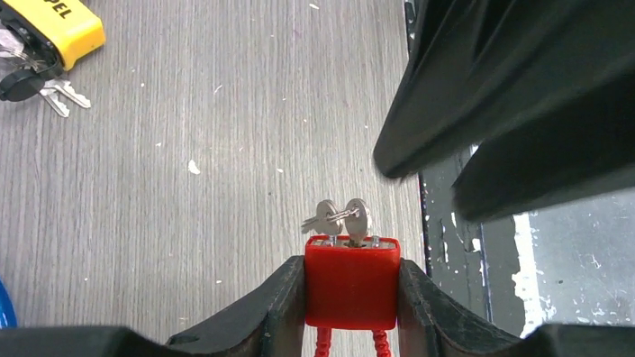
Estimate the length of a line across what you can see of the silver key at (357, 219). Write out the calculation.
True size ~ 1.7 cm
Edge pixels: (357, 198), (357, 245)
Size in pixels = 245 - 198 = 47 px
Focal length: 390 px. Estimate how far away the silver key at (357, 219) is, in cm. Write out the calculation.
Distance = focal length * true size / size in pixels = 390 * 1.7 / 47 = 14.1 cm
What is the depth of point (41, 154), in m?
0.242
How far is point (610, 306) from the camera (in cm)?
42.9
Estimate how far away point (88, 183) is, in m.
0.249
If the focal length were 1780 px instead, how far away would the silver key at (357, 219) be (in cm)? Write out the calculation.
Distance = focal length * true size / size in pixels = 1780 * 1.7 / 47 = 64.4 cm
